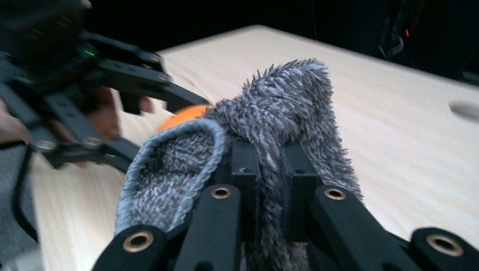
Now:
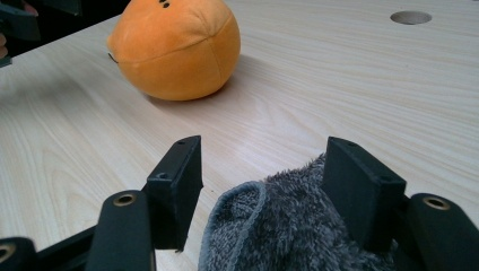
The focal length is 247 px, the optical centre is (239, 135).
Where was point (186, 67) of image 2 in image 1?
hidden
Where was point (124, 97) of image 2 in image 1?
hidden
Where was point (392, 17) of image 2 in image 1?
[451, 107]
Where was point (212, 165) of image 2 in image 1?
hidden
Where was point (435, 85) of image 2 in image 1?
out of view
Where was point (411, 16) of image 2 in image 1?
[471, 110]
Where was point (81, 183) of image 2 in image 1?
hidden
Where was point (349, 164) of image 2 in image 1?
on the gripper
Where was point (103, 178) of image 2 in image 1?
hidden
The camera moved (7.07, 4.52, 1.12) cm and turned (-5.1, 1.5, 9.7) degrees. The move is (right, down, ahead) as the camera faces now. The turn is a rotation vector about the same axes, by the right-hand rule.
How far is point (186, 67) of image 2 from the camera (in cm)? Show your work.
In image 1: hidden, so can't triangulate
Depth by eye ~ 22.3 cm
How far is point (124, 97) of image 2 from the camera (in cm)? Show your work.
In image 1: hidden, so can't triangulate
Depth by eye ~ 30.5 cm
